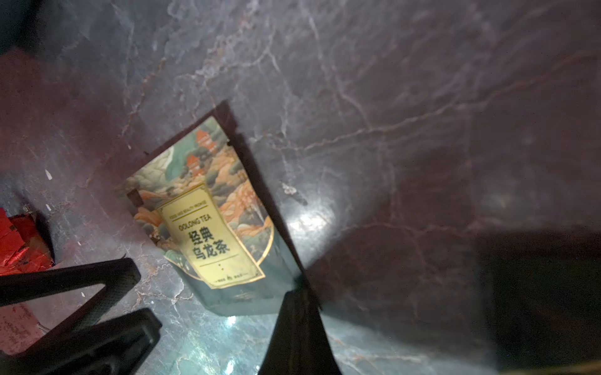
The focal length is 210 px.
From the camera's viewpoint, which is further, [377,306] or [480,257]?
[377,306]

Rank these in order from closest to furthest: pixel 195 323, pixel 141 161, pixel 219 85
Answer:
pixel 219 85, pixel 141 161, pixel 195 323

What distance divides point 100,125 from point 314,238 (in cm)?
13.1

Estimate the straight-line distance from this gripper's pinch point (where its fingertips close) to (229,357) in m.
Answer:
0.096

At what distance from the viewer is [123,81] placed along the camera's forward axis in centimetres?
9.8

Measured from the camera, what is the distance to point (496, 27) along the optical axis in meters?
0.045

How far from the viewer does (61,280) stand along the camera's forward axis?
10.1 cm

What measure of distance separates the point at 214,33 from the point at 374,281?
0.328 ft

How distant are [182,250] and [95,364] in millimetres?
46

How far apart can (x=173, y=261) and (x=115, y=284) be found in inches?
1.34

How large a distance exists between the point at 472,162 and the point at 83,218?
0.822 ft

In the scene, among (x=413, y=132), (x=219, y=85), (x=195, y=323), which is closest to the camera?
(x=413, y=132)

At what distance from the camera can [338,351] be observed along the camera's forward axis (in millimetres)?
100

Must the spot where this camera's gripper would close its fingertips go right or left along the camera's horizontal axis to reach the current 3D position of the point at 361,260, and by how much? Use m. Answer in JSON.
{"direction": "right", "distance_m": 0.024}

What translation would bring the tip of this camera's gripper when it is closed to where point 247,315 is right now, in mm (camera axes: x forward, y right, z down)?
(23, -28, 18)

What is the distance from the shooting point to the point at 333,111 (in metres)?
0.065

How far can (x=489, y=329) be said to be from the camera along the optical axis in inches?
2.65

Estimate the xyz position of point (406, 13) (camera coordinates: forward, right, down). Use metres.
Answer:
(0.050, 0.026, -0.038)

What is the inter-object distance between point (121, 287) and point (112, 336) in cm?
5.5

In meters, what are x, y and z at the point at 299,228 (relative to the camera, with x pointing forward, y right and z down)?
(0.085, 0.001, 0.017)

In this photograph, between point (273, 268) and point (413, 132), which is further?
point (273, 268)

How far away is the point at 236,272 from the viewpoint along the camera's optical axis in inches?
4.04

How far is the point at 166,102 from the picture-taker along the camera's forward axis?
0.091 m

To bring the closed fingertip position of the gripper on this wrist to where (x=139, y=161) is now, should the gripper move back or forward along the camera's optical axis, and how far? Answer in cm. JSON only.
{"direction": "forward", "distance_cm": 1.9}

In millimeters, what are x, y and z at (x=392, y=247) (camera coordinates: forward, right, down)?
(72, 33, 20)

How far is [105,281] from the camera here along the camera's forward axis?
0.113 m

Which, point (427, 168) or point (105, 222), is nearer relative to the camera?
point (427, 168)
